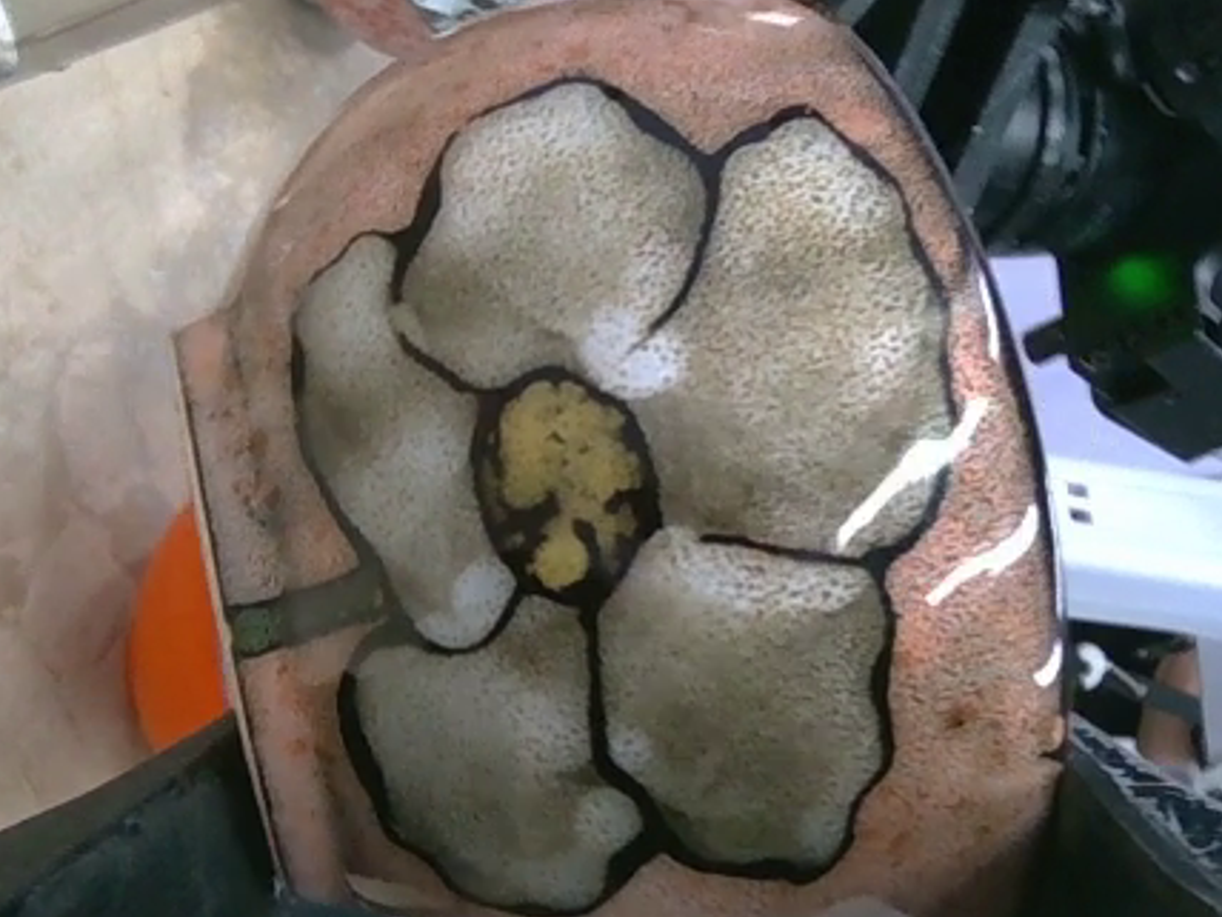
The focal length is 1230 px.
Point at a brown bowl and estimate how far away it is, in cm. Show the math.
Location: (615, 441)
Endpoints: (225, 605), (1038, 449)
Size in pixels = sqrt((1038 - 225)^2 + (605 - 449)^2) = 828 px
Physical size: about 6.9 cm
Distance from the camera = focal length * physical size / size in pixels = 1230 * 6.9 / 828 = 10.2 cm
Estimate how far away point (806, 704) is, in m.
0.094
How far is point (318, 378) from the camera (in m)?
0.102
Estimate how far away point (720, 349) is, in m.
0.093
